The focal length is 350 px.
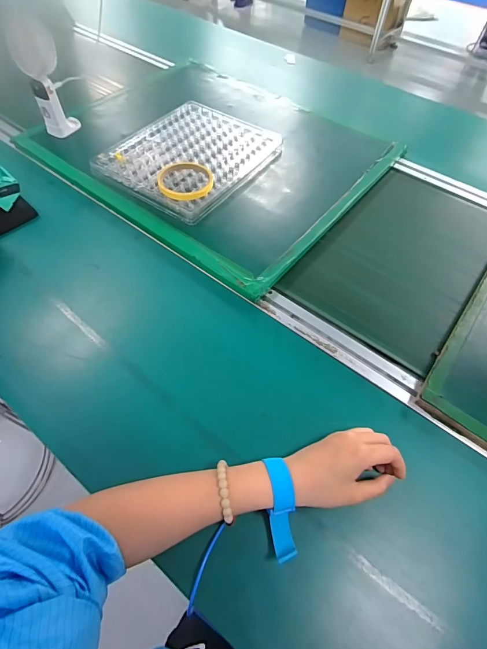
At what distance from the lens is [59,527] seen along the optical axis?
0.275 m

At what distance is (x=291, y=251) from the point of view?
53.5cm

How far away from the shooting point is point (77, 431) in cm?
40.6

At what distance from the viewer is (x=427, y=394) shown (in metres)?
0.416

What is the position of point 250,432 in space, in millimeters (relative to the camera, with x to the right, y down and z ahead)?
(8, 129, 416)

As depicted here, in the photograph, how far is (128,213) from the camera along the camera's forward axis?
58.3 cm

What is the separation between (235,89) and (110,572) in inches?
36.71

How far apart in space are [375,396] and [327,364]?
6.8cm

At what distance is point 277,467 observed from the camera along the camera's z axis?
0.340m

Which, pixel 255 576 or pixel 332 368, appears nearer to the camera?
pixel 255 576

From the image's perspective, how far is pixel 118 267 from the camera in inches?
21.35

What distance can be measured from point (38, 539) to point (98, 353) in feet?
0.749

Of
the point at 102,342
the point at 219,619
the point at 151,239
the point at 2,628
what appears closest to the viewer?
the point at 2,628

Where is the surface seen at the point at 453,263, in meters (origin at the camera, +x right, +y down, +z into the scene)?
(0.346, -0.101, 0.577)

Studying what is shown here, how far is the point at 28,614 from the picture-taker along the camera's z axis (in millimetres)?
232

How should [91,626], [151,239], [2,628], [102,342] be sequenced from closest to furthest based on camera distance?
1. [2,628]
2. [91,626]
3. [102,342]
4. [151,239]

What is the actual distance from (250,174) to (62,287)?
1.242 ft

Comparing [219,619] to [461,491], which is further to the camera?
[461,491]

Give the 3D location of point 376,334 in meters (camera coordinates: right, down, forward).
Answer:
(0.190, 0.014, 0.497)

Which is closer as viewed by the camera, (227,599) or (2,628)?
(2,628)

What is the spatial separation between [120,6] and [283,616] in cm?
282.4

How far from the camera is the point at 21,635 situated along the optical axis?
220 mm

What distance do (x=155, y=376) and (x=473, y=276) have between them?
50.7cm
